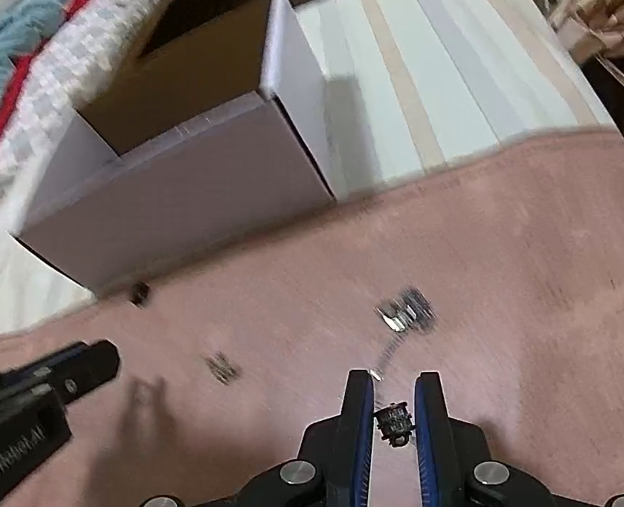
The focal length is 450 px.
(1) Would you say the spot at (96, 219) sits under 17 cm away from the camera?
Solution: no
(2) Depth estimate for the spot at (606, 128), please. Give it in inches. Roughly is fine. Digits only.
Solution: 7
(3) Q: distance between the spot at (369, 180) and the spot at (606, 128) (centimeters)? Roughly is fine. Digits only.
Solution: 13
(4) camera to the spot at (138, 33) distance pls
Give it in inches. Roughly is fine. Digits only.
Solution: 34
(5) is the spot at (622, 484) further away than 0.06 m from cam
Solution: yes
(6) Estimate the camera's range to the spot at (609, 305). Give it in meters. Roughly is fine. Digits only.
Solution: 0.14
